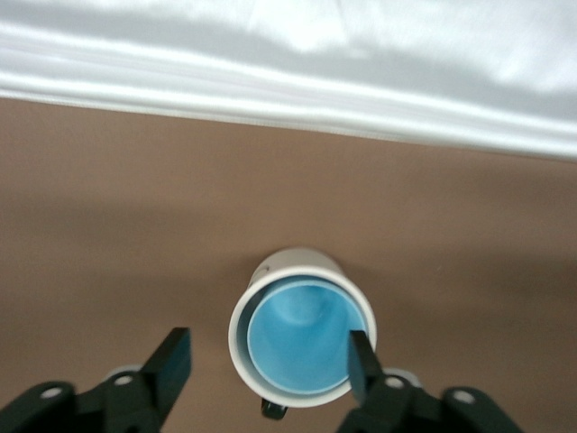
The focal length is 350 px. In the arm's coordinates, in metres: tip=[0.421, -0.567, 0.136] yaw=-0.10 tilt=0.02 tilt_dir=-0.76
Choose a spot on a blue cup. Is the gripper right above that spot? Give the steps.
Blue cup: pixel (302, 338)
Going straight down, the gripper lands at: (276, 277)
Error right in the picture ~ 0.020 m
Error up in the picture ~ -0.041 m
Picture right, in the arm's axes = (cos(yaw), sin(yaw)) = (cos(-0.10), sin(-0.10)) = (0.995, -0.100)
Picture up, in the arm's axes = (-sin(yaw), cos(yaw)) = (0.100, 0.995)
Move = error right * picture right + error up * picture up = 0.020 * (0.995, -0.100) + (-0.041) * (0.100, 0.995) = (0.016, -0.043) m
Target = tip + move = (0.421, -0.567) + (0.016, -0.043) = (0.437, -0.610) m
Length of the move = sqrt(0.016**2 + (-0.043)**2) = 0.046 m
Lined up (within 0.02 m)? 0.046 >= 0.02, so no
